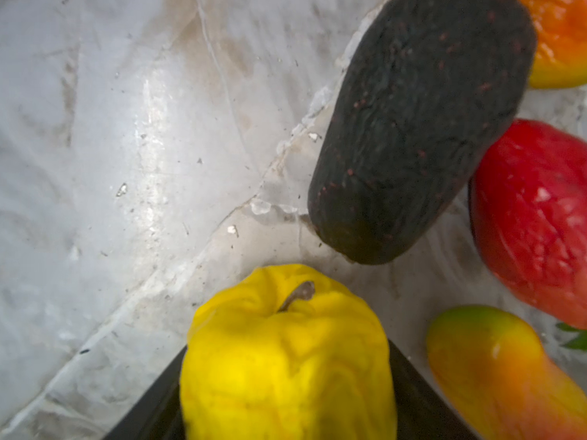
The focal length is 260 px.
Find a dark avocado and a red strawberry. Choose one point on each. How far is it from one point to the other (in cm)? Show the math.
Dark avocado: at (437, 75), depth ≈ 6.6 cm
Red strawberry: at (570, 211), depth ≈ 8.4 cm
Gap in the image plane ≈ 6.2 cm
Depth gap = 8.4 − 6.6 = 1.8 cm
Straight-line distance = √(gap in the image plane² + depth gap²) = √(6.2² + 1.8²) = 6.5 cm
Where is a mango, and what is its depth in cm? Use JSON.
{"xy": [507, 388], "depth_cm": 8.8}
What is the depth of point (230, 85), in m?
0.11
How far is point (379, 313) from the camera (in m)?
0.12
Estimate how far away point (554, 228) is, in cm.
8.6
